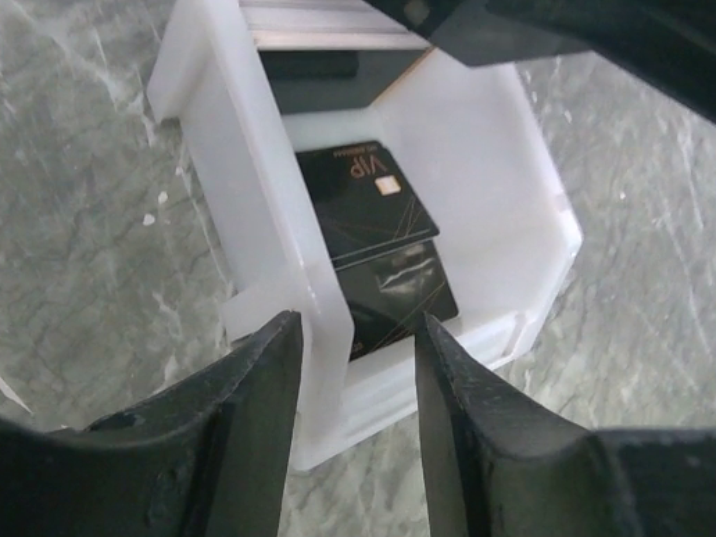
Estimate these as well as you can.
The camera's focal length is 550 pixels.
Q: The point at x=46, y=52 is further than the point at x=527, y=42 by how much in metres? Number only.
A: 0.039
Q: Range to the point at x=555, y=54 in metres? Number only.
A: 0.168
Q: How far does the point at x=283, y=521 lie from the point of view of this shot in metres? Number only.
A: 0.205
Q: What's the spatial distance between the point at x=214, y=324 and the point at x=32, y=163 in metres? Number only.
A: 0.085
Q: Not the pixel distance, the real one: how far is the point at x=46, y=52 from the point at x=172, y=174 in metres? Number only.
A: 0.062
Q: Say the depth of the point at x=172, y=174. I need it in metres. Number only.
A: 0.216
Q: How distant is the point at x=527, y=42 from the point at x=283, y=521 in metres? Number only.
A: 0.187
Q: Looking at this photo, what's the depth of the point at x=214, y=324 in metres? Number only.
A: 0.210
